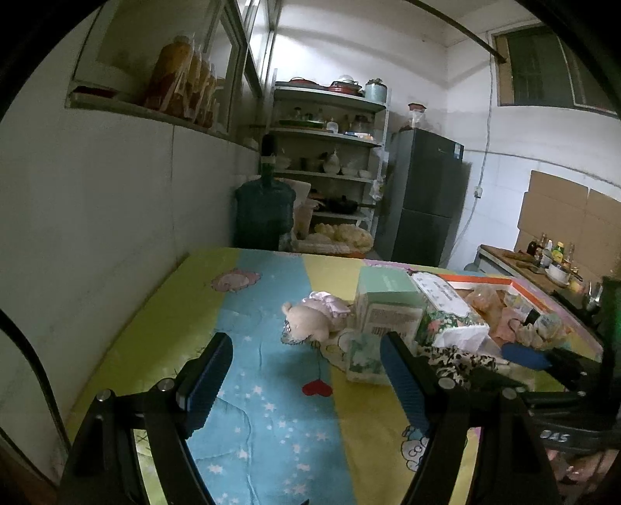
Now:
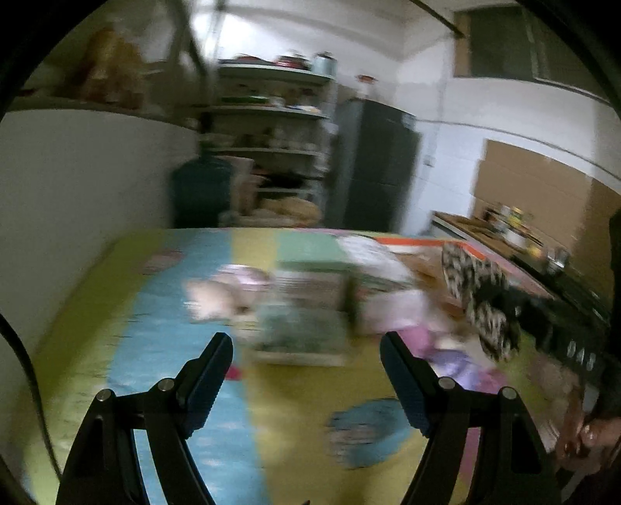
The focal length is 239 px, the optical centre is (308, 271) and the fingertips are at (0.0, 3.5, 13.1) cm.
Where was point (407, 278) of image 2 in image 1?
[468, 314]
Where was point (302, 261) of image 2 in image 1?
[381, 294]
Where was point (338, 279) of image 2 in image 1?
[416, 313]
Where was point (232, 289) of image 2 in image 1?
[325, 316]
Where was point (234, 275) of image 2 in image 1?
[323, 302]
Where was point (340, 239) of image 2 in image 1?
[413, 275]
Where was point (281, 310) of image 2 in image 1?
[365, 336]
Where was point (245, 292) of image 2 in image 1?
[335, 319]
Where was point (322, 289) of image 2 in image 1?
[399, 320]
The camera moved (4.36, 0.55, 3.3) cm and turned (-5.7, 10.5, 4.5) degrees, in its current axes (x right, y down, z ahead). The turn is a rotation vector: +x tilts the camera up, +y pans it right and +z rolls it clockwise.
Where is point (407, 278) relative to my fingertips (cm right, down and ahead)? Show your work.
Same point in image 1: (468, 314)
Lens distortion: too large to triangulate
Depth by eye ≈ 22.9 cm
Right of the camera ≈ 10.1 cm
Down from the camera ≈ 0.7 cm
From the fingertips = (right, down, depth) - fingertips = (10.1, 0.7, 22.9) - (0.0, 3.5, 13.1) = (10.1, -2.8, 9.8) cm
Between the fingers? no
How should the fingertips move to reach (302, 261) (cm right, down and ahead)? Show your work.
Same point in image 1: (381, 294)
Lens distortion: too large to triangulate
Depth by eye ≈ 21.5 cm
Right of the camera = (x - centre x) × depth / focal length = (302 - 308) × 21.5 / 239 = -0.5 cm
Down from the camera = (y - centre y) × depth / focal length = (261 - 271) × 21.5 / 239 = -0.9 cm
From the fingertips = (right, down, depth) - fingertips = (-0.5, -0.9, 21.5) - (0.0, 3.5, 13.1) = (-0.5, -4.4, 8.4) cm
Between the fingers? no
